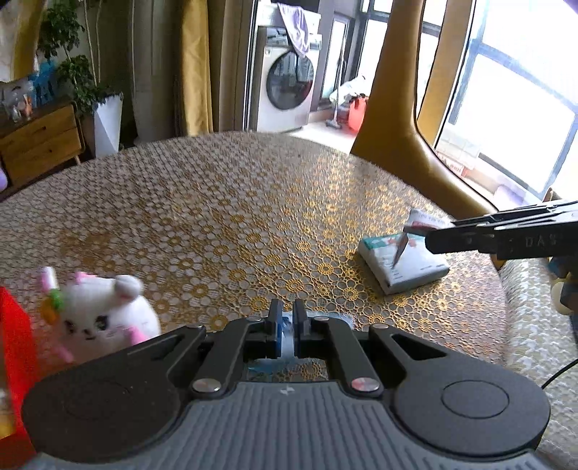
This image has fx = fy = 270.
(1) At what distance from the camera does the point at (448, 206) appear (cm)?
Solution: 69.6 cm
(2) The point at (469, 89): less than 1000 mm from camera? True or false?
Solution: false
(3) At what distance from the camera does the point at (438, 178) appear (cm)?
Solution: 70.0 cm
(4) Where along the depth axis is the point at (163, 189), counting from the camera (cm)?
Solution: 42.7 cm
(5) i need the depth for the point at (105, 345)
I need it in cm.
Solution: 16.7 cm
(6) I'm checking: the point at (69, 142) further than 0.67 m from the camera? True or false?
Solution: true
